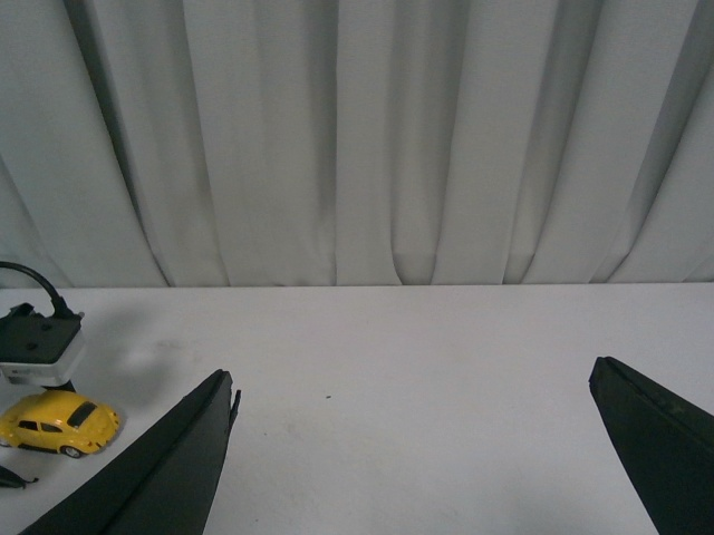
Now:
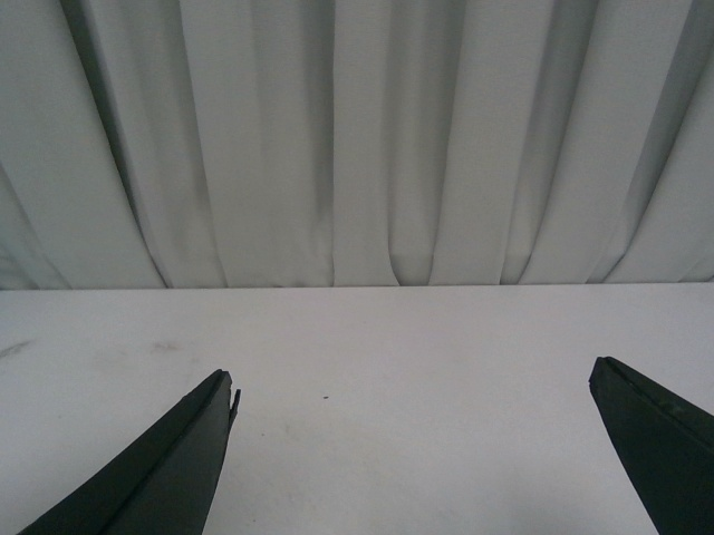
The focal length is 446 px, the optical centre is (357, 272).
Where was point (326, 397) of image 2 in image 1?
[328, 396]
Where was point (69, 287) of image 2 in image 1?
[71, 285]
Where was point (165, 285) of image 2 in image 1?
[167, 284]
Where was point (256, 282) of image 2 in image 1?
[258, 281]
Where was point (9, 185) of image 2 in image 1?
[11, 183]
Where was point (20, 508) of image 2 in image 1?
[22, 507]
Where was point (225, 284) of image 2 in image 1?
[228, 283]
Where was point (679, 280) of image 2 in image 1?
[683, 280]
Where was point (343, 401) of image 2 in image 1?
[345, 401]
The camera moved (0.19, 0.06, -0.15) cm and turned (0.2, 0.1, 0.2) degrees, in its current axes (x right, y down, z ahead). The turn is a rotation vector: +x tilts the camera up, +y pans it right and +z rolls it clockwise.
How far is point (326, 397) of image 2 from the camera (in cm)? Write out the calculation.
Match in image 1: (328, 396)
Lens distortion: small
With the camera's turn undone = (328, 396) rotated by (-0.2, -0.1, -0.2) degrees = (328, 398)
Parallax in x = 328 - 326 = 2 px, too small to triangulate
Depth by eye ≈ 44.1 cm
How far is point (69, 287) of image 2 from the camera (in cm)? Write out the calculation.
Match in image 1: (71, 285)
Lens distortion: small
With the camera's turn undone = (71, 285) rotated by (-0.2, -0.1, -0.2) degrees = (70, 288)
Parallax in x = 70 - 69 = 1 px, too small to triangulate
Depth by eye ≈ 61.3 cm
